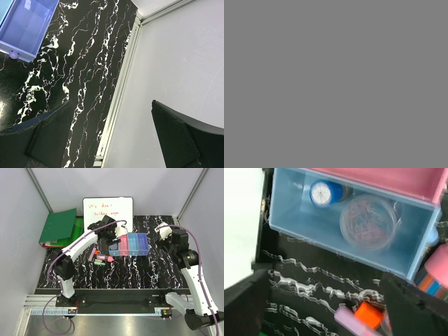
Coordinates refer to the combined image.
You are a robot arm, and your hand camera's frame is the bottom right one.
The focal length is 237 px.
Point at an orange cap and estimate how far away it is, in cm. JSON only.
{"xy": [367, 321], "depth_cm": 32.8}
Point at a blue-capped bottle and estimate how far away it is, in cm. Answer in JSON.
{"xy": [325, 193], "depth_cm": 24.0}
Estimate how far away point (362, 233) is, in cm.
25.7
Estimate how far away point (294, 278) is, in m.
0.37
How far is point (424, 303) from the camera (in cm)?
9.1
